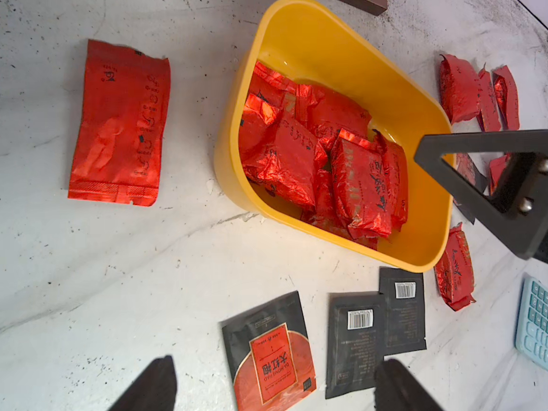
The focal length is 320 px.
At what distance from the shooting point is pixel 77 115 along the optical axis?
0.215 m

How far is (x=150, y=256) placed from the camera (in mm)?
234

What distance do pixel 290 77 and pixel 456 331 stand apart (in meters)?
0.380

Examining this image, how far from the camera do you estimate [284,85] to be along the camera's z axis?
0.279 metres

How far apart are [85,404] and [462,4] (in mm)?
650

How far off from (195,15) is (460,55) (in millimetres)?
415

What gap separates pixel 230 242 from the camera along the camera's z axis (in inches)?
10.50

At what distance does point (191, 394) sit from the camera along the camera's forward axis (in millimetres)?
244

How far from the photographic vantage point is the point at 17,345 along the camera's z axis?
19.4 cm

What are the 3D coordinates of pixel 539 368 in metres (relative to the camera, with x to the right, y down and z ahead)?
(0.464, 0.265, 0.557)

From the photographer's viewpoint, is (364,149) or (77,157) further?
(364,149)

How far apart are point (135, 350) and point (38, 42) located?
7.89 inches

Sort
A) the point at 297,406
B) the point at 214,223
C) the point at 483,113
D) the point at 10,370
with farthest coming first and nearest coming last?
the point at 483,113
the point at 297,406
the point at 214,223
the point at 10,370

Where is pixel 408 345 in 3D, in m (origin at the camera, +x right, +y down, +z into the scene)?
(0.156, 0.151, 0.371)

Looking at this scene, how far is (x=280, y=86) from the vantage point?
10.90 inches

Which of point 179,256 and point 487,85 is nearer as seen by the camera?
point 179,256

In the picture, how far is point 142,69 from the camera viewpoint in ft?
0.737

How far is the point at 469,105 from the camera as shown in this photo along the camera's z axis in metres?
0.432

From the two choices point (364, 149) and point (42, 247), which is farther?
point (364, 149)

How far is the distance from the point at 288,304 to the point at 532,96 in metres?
0.659

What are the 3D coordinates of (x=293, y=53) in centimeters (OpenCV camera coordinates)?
(1.8, -12.9, 28.6)

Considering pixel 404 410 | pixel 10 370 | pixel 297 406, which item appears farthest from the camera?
pixel 297 406

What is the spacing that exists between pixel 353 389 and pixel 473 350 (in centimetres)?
23.5
